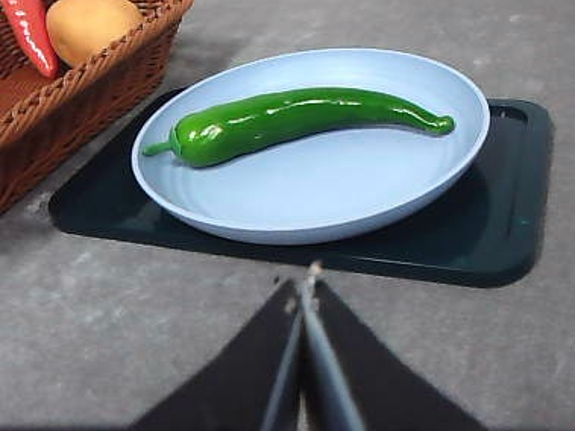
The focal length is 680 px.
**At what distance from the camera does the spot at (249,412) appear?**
Somewhere near 8.4 centimetres.

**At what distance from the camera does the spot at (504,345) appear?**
Somewhere near 27.7 centimetres.

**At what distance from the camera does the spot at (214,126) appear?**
Somewhere near 39.0 centimetres.

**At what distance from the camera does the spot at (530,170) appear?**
Somewhere near 35.8 centimetres.

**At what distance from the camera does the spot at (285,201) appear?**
Somewhere near 36.8 centimetres.

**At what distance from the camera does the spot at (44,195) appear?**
Somewhere near 41.6 centimetres.

